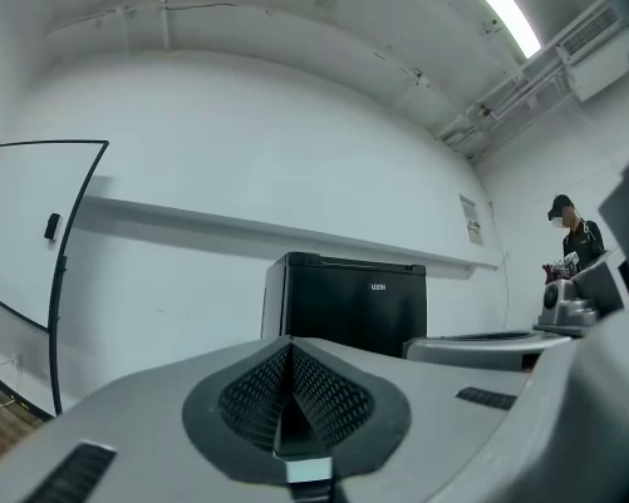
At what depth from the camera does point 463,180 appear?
6.460 feet

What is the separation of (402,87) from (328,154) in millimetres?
1278

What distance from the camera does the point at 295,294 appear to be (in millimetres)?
360

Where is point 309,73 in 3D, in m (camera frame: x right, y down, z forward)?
(-0.002, -1.591, 1.295)

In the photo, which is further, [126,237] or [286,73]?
[286,73]

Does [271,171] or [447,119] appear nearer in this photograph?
[271,171]

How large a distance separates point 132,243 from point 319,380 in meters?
1.120

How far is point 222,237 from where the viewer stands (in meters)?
0.910

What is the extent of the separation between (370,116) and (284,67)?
87.9 centimetres

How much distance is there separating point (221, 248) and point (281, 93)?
3.891 feet

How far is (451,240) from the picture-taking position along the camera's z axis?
1.510 m

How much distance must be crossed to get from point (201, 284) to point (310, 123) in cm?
120.5

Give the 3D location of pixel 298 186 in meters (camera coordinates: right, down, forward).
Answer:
(-0.085, -0.353, 0.980)

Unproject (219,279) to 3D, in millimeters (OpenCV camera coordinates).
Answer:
(-473, 143, 866)

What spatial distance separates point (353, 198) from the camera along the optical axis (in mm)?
1115

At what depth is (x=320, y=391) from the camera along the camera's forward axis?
0.079 metres

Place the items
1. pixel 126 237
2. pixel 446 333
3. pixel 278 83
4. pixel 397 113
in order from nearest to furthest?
pixel 126 237
pixel 278 83
pixel 446 333
pixel 397 113

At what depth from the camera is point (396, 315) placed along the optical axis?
17.16 inches

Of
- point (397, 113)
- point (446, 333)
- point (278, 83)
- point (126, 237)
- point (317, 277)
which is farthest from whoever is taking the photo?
point (397, 113)

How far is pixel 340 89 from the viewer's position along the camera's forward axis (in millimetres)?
1387

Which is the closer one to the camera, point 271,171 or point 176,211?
point 176,211

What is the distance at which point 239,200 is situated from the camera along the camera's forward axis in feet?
2.751

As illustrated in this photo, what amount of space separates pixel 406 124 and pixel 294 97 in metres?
1.253
